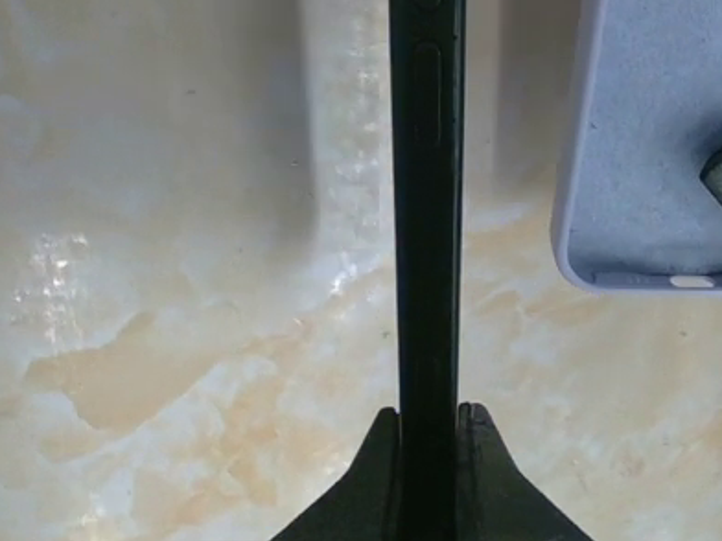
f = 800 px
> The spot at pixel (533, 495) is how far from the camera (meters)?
Depth: 0.097 m.
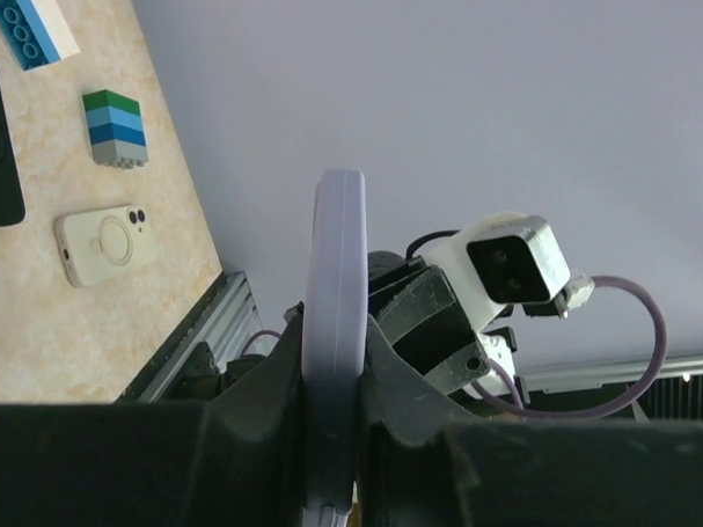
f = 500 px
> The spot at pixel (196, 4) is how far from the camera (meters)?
Depth: 0.740 m.
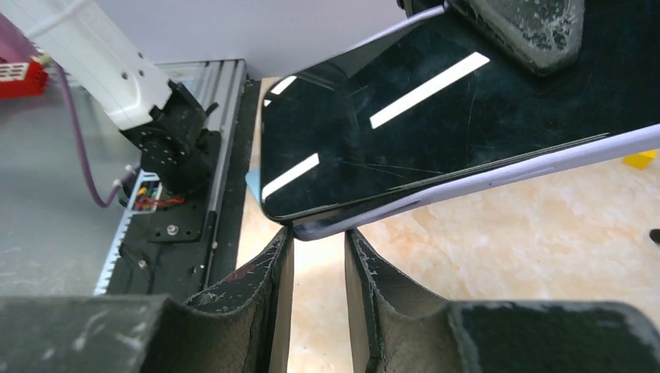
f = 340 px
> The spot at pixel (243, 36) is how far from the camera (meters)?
Depth: 0.634 m.
